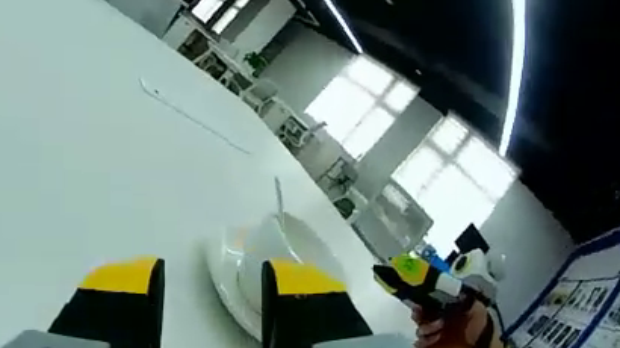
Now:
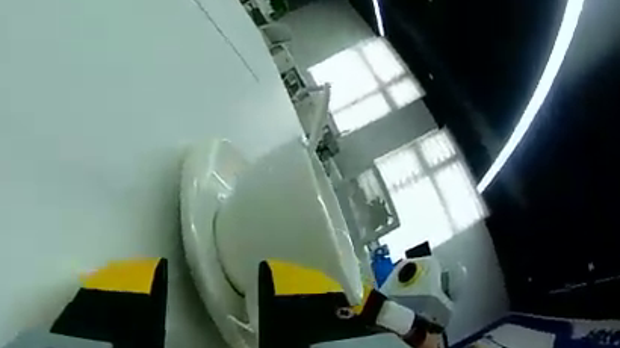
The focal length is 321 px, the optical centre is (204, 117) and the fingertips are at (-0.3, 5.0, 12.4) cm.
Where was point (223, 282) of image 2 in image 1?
[250, 312]
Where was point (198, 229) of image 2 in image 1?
[226, 286]
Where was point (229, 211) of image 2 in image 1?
[245, 270]
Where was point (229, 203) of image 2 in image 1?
[243, 264]
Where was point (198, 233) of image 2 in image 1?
[226, 288]
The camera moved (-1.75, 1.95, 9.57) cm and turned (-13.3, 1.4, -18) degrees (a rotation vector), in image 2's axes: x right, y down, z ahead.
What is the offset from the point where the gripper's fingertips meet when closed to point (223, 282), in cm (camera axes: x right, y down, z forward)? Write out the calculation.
Match in image 1: (250, 312)
Lens distortion: too large to triangulate
Depth by eye ≈ 13.4 cm
Right of the camera ≈ 0.8 cm
Down from the camera ≈ 7.6 cm
From the fingertips = (right, down, depth) - fingertips = (0.8, 7.6, 13.4) - (-0.3, 5.0, 12.4) = (1.1, 2.6, 1.0) cm
Is that point where the fingertips would close? no
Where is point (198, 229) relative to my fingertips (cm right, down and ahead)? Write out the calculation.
Match in image 1: (226, 286)
Lens distortion: too large to triangulate
Depth by eye ≈ 13.9 cm
Right of the camera ≈ -0.3 cm
Down from the camera ≈ 5.1 cm
From the fingertips = (right, down, depth) - fingertips = (-0.3, 5.1, 13.9) - (-0.3, 5.0, 12.4) = (0.0, 0.1, 1.5) cm
Is that point where the fingertips would close? maybe
